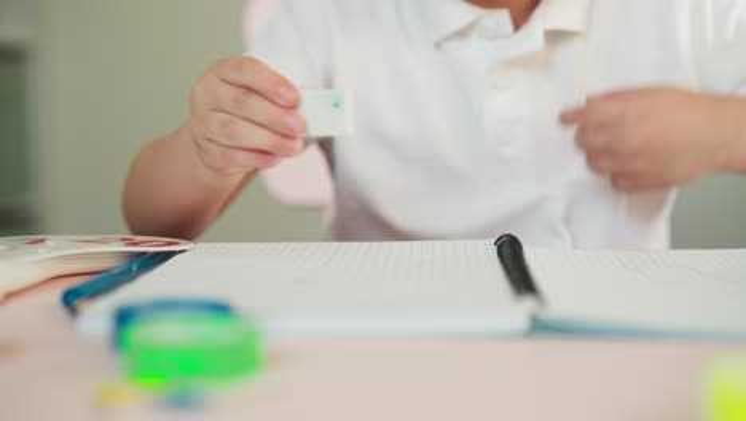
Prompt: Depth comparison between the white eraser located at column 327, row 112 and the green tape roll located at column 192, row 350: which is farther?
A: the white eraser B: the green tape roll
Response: A

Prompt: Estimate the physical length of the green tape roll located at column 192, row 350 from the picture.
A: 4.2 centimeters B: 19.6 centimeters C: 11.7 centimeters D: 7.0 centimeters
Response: A

